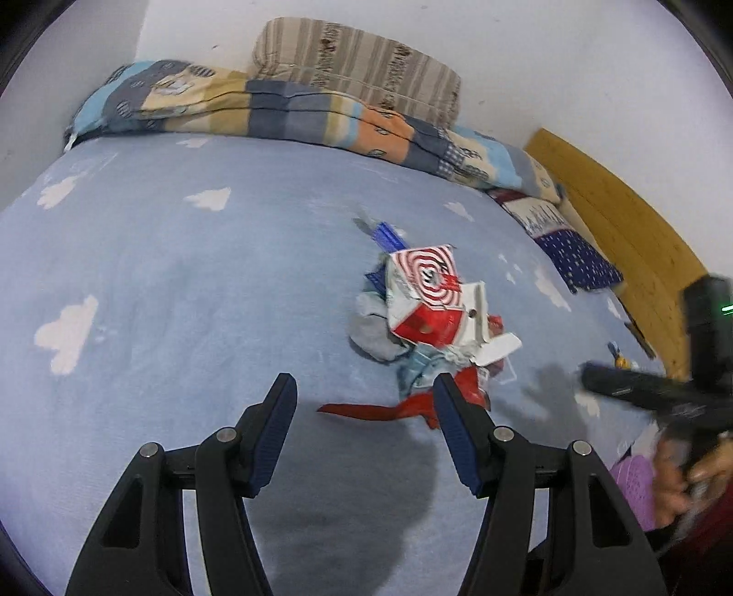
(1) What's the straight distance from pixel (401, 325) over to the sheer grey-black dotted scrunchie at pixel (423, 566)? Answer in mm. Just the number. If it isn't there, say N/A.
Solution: N/A
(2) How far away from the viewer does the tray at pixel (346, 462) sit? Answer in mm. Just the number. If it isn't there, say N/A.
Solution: N/A
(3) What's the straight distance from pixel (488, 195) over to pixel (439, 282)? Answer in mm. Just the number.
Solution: 903
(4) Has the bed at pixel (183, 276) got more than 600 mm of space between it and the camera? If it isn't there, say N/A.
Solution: no
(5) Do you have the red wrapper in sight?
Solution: yes
